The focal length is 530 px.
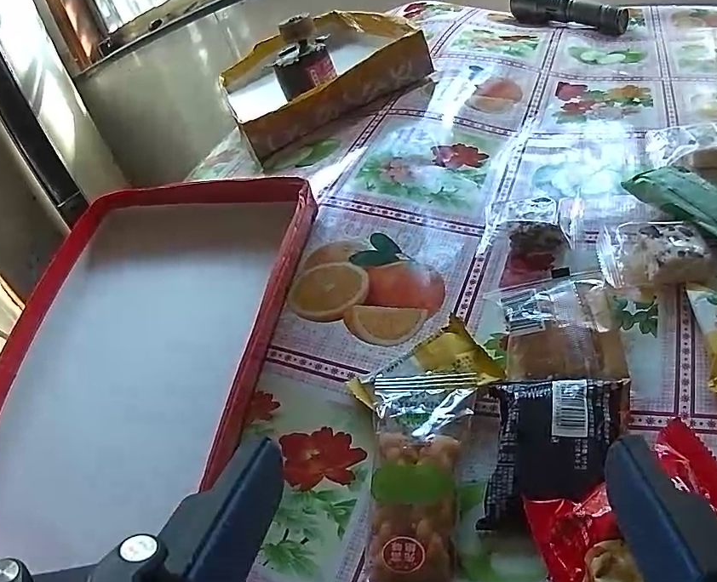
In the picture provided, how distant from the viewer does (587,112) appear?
39.0 cm

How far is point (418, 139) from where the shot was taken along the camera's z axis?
39.4 centimetres

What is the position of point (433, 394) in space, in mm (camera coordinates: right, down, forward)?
(33, 46, 226)

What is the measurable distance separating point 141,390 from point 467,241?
21.5 cm

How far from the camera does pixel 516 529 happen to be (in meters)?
0.186

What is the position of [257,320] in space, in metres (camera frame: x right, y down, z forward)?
(-0.050, 0.014, 0.258)

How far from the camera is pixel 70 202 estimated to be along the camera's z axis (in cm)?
176.2

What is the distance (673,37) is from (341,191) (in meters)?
0.435

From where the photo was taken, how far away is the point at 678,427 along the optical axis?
0.564 feet

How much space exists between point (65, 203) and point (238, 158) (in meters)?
1.648

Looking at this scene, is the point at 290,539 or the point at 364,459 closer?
the point at 290,539

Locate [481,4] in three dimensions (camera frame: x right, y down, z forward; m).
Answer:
(0.293, -0.749, 1.193)

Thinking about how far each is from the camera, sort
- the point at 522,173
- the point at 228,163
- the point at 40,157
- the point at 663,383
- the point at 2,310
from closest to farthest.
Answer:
the point at 663,383 → the point at 522,173 → the point at 228,163 → the point at 40,157 → the point at 2,310

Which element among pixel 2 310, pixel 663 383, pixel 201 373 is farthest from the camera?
pixel 2 310

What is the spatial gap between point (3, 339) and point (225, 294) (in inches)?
81.50

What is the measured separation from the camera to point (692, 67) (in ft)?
1.328

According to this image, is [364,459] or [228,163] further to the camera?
[228,163]

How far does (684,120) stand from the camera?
0.340 meters

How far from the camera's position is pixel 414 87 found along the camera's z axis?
1.483ft

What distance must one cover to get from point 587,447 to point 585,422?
0.034 ft

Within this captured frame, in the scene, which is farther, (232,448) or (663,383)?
(232,448)

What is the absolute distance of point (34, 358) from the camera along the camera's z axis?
31.9 centimetres

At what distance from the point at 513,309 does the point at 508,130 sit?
21.5 cm
